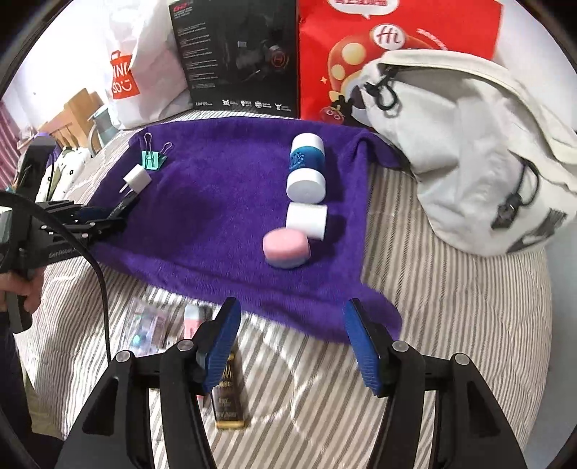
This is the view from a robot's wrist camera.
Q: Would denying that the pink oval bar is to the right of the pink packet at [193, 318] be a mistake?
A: yes
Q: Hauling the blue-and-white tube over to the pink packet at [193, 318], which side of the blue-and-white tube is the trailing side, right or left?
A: right
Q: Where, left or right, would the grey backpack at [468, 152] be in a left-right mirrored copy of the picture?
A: left
